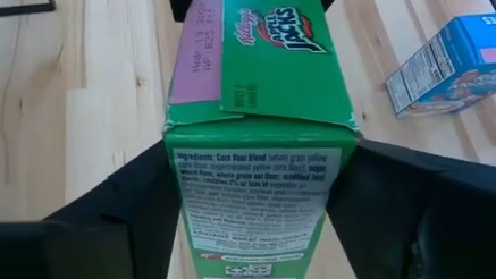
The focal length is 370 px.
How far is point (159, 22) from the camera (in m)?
0.410
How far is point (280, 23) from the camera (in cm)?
10.5
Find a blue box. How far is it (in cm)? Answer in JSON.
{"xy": [490, 48], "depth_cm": 26.9}
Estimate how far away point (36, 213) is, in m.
0.324
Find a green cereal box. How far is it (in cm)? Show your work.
Pixel: (261, 129)
Opposite edges: (165, 128), (356, 128)
Size in pixels = 356 - 165 = 191 px
Physical size: about 4.2 cm
Depth = focal length * physical size / size in pixels = 370 * 4.2 / 191 = 8.1 cm
